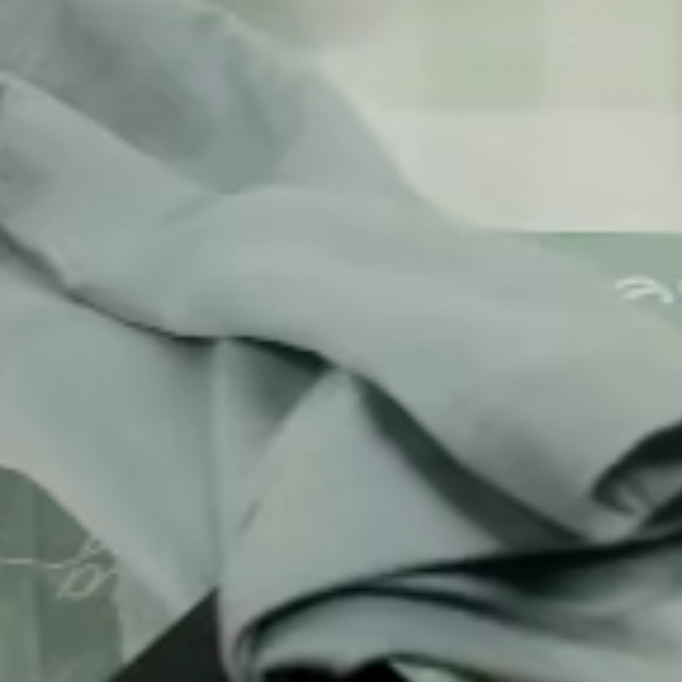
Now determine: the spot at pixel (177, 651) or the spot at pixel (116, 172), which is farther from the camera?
the spot at pixel (116, 172)

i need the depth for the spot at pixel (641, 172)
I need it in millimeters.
374 millimetres

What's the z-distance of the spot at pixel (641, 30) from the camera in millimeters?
369 millimetres

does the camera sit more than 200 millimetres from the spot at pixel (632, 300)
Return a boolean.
true

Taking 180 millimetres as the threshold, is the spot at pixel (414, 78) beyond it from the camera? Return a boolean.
true

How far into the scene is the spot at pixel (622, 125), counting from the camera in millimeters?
373 millimetres

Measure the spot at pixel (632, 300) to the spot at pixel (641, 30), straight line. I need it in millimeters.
87 millimetres

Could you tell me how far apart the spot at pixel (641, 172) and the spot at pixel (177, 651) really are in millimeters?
269 millimetres

